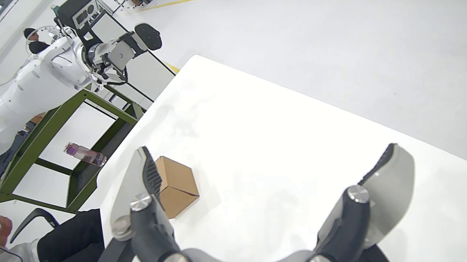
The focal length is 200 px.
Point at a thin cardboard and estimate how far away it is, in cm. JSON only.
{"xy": [179, 190], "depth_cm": 36.5}
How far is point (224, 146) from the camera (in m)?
0.429
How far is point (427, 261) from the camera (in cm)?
18.7
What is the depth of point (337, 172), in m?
0.281
